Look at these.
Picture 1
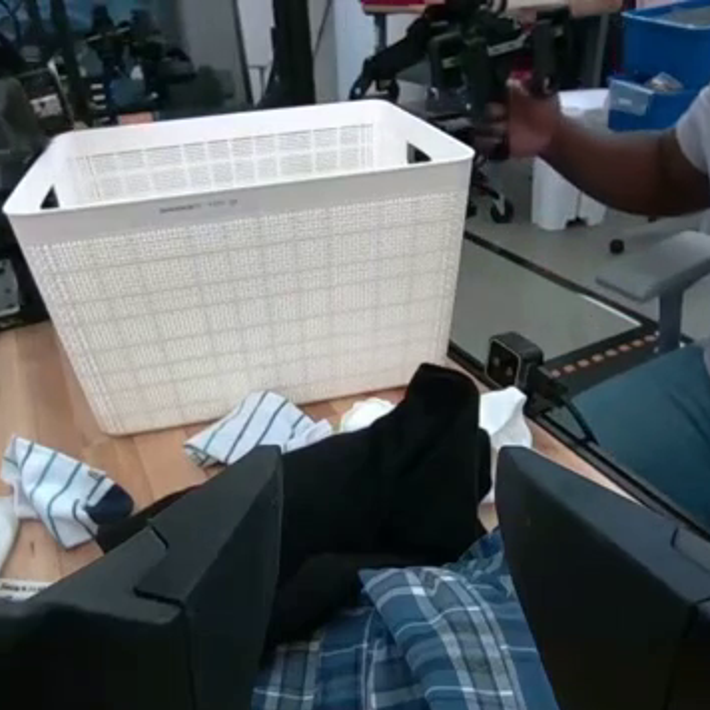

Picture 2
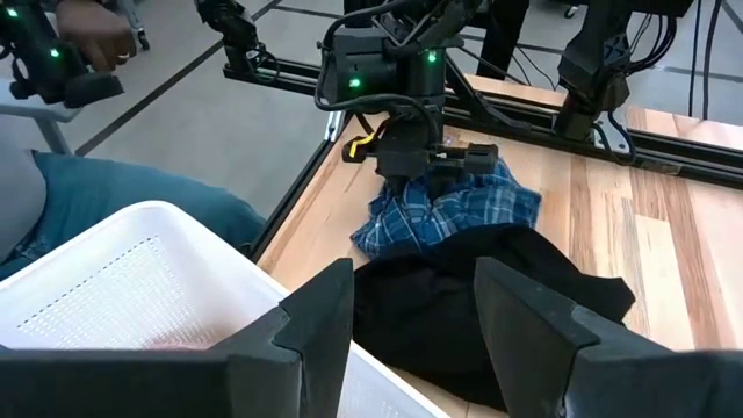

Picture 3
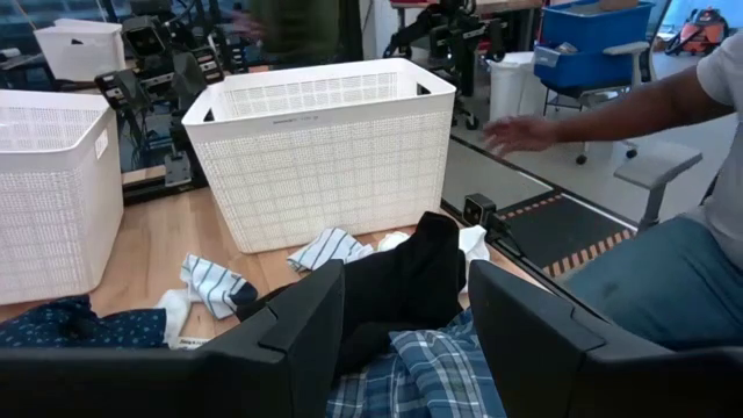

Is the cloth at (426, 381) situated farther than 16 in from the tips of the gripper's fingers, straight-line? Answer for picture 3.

no

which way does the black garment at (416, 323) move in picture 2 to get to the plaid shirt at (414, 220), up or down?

up

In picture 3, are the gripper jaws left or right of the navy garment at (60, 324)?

right

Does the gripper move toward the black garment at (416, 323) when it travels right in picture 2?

yes

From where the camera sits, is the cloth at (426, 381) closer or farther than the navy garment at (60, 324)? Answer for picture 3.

closer

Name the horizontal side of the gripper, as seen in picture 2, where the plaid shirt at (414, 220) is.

right

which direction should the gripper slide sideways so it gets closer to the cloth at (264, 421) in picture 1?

left

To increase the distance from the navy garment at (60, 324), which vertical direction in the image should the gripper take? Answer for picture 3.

up

